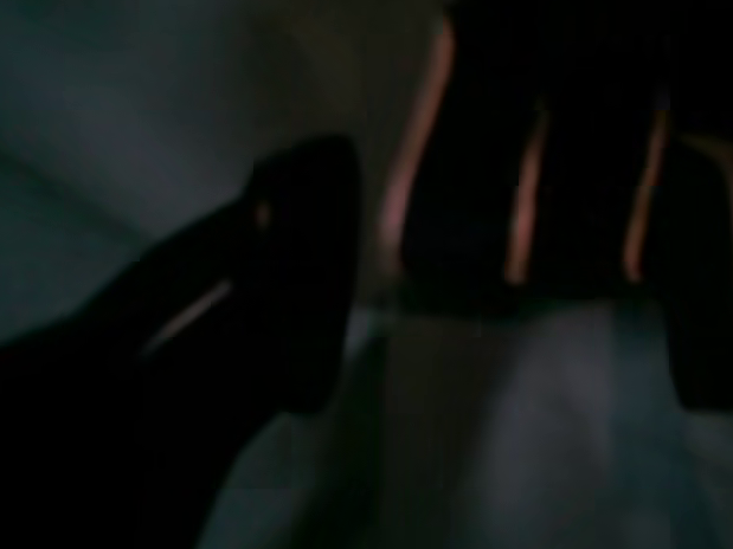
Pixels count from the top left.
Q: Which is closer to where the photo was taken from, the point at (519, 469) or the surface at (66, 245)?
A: The point at (519, 469), by the look of it.
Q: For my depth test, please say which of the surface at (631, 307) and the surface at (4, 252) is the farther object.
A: The surface at (4, 252) lies farther out.
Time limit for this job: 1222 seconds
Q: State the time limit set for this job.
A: 1222 seconds
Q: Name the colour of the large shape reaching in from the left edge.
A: Black
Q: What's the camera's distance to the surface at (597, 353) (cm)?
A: 14.3 centimetres.
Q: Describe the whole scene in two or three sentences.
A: The scene is very dim and out of focus, with a black shape reaching in from the left and a larger black form with thin pinkish-orange streaks at the upper right. Behind them is a blurry background in muted grey and teal tones. No object in the background can be made out clearly.
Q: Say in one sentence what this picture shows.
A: A very dark, blurry close-up shows black shapes, likely gripper parts, in front of a dim grey-teal background.
